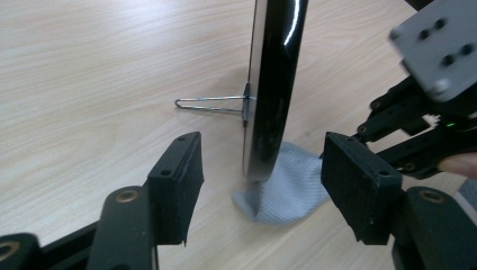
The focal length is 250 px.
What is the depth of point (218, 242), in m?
0.204
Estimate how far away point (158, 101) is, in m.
0.251
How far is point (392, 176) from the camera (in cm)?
6.8
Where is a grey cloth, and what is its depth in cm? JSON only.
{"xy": [279, 200], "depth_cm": 20.8}
